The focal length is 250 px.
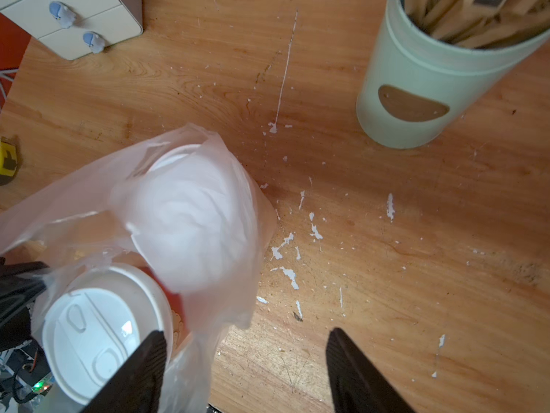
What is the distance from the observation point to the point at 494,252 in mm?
290

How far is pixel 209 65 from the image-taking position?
0.376 meters

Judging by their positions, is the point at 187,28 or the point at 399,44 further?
the point at 187,28

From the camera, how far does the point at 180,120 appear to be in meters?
0.371

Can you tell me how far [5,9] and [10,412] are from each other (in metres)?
0.573

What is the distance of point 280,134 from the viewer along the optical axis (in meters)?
0.343

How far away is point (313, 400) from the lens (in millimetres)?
293

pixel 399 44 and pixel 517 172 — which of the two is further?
pixel 517 172

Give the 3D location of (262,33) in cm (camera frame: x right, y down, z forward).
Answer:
(-2.1, -24.4, 36.8)

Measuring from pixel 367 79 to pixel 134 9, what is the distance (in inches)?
15.47

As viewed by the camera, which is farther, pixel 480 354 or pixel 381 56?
pixel 480 354

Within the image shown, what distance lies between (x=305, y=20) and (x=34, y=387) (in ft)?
2.109

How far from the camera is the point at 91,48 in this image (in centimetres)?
38.4

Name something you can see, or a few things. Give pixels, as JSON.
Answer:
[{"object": "clear plastic carrier bag", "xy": [219, 186]}]

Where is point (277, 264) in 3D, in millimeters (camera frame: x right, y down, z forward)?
(1, 69, 320)

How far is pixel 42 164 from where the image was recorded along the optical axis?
40.3cm

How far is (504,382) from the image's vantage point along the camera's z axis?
10.75 inches

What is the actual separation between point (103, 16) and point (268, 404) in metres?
0.574
